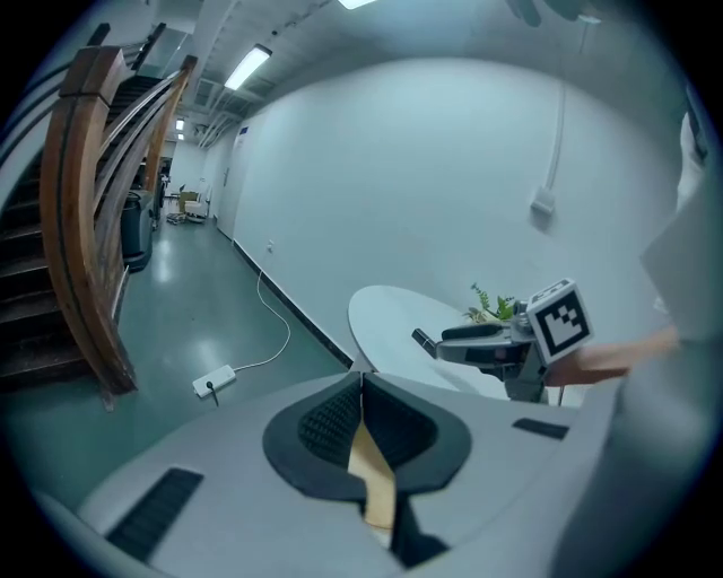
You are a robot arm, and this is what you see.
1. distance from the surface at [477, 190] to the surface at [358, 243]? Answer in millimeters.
671 millimeters
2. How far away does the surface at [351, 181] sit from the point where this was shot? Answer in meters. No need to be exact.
Maybe 0.95 meters.
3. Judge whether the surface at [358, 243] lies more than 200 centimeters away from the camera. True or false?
False.
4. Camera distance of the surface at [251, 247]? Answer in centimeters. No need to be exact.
Depth: 182 centimeters.
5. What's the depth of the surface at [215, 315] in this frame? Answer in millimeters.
Depth: 1047 millimeters.
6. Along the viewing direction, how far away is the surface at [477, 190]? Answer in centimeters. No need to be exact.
Depth: 61 centimeters.
